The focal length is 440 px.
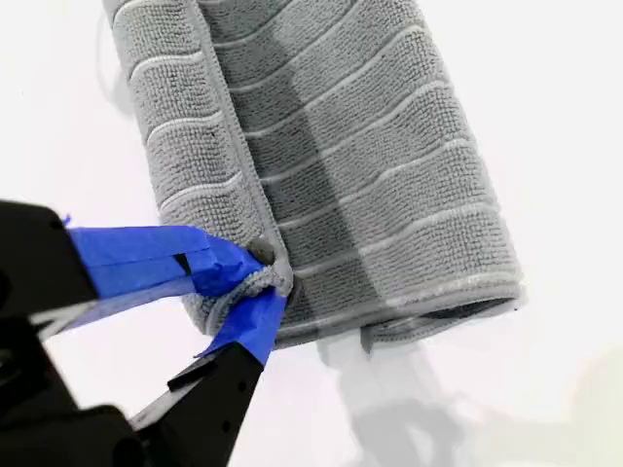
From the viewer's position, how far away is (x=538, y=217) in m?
0.180

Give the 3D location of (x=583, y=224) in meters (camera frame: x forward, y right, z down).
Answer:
(0.170, 0.103, -0.003)

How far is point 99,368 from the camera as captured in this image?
11.44 inches

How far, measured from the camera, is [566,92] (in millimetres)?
172

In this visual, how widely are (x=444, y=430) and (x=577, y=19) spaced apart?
182mm

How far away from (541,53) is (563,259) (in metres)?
0.083

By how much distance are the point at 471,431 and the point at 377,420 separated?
0.153 feet

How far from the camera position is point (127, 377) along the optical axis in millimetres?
286

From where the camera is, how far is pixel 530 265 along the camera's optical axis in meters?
0.182

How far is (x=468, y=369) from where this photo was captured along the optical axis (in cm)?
19.8

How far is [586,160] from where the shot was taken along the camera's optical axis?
0.552ft

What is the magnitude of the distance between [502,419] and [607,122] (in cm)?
12.7

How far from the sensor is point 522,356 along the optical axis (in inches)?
7.24

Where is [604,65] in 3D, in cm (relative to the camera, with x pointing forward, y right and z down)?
(16.4, 10.8, -6.2)
